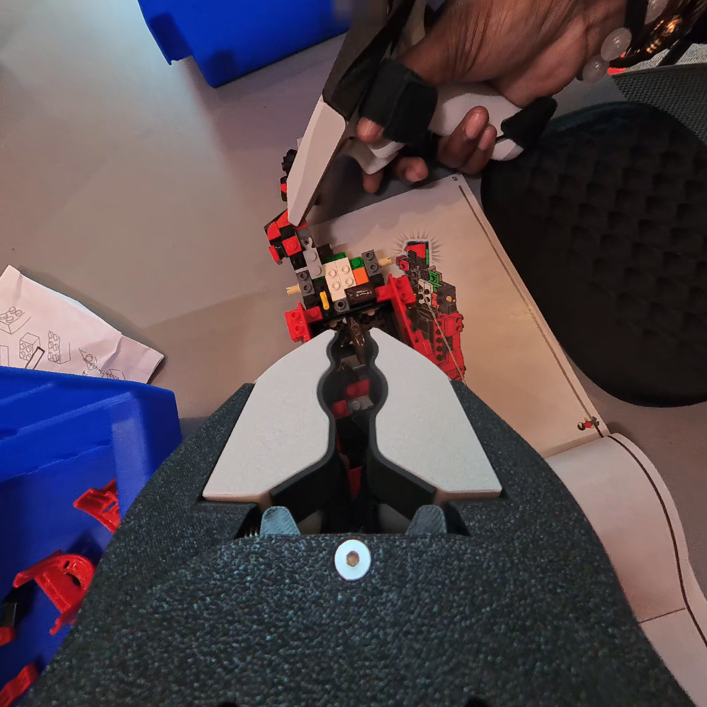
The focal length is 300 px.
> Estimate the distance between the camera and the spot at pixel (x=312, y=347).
Looks like 0.113 metres.
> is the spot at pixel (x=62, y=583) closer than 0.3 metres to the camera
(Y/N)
Y
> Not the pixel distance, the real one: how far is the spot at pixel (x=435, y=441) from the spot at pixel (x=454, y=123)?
They're about 0.176 metres apart.
